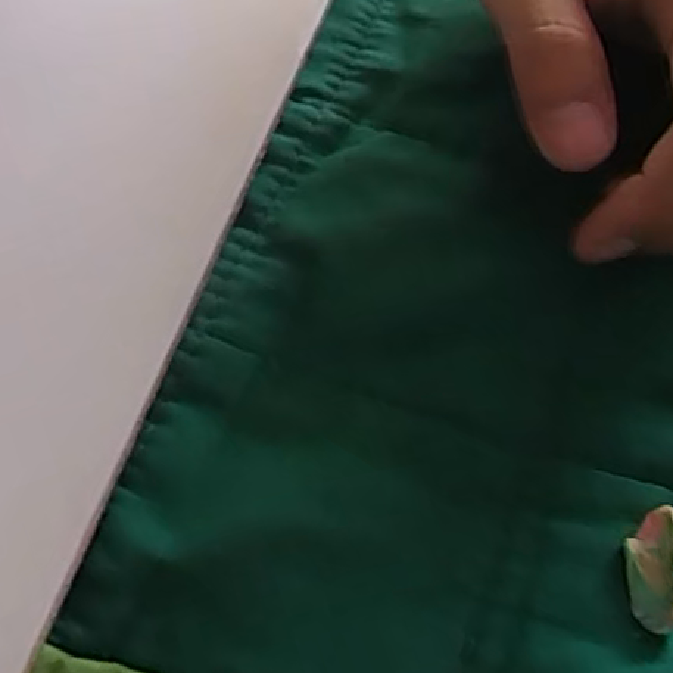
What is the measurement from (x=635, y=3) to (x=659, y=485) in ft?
0.39

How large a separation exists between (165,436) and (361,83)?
0.12 m

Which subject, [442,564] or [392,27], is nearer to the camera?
[442,564]

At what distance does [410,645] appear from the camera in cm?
19.3

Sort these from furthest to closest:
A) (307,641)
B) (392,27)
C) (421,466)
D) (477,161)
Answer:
1. (392,27)
2. (477,161)
3. (421,466)
4. (307,641)

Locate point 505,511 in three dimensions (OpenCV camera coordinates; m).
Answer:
(0.041, 0.042, 0.207)

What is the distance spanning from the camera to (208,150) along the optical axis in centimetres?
23.8

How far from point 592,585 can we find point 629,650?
15 millimetres

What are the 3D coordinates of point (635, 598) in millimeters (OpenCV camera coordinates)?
(67, 59, 195)

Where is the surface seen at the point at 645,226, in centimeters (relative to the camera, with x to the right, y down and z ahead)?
(7.3, -2.6, 20.1)

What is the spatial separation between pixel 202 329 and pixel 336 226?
0.05 metres

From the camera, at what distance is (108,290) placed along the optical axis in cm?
22.0

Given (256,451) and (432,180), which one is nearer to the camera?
(256,451)

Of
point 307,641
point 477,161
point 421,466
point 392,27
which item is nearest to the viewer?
point 307,641

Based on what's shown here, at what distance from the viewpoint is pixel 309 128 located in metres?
0.25

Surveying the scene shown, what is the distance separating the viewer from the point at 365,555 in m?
0.20

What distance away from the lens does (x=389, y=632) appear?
194mm

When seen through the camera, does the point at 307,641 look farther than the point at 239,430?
No

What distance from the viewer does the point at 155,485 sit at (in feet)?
0.68

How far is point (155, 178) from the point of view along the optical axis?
0.766 feet

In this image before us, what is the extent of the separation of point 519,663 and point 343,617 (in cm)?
3.9

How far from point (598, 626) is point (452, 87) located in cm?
15.4

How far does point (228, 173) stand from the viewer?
235mm
